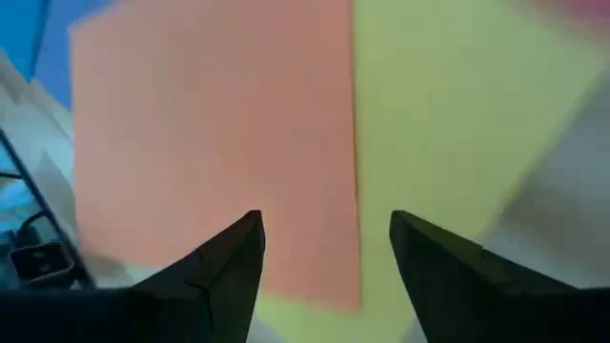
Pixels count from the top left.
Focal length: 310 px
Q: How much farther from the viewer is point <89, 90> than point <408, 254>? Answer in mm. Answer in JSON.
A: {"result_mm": 222}
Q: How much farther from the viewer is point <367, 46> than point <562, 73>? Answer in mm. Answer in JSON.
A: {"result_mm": 41}
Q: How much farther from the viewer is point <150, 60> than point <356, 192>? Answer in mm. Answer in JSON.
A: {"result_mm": 96}
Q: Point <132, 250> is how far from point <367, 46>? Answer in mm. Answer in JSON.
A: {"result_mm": 255}
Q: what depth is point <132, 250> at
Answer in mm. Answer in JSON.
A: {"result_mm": 273}
